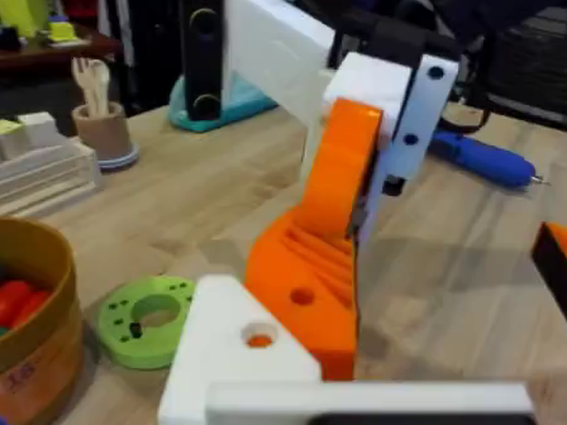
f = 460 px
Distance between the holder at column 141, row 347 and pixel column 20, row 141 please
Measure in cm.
29.8 cm
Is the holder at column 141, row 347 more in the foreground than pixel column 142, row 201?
yes
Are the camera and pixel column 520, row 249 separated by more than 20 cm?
yes
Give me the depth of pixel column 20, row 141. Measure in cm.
51.3 cm
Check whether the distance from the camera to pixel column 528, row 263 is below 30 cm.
no
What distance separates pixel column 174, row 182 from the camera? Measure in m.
0.588 m
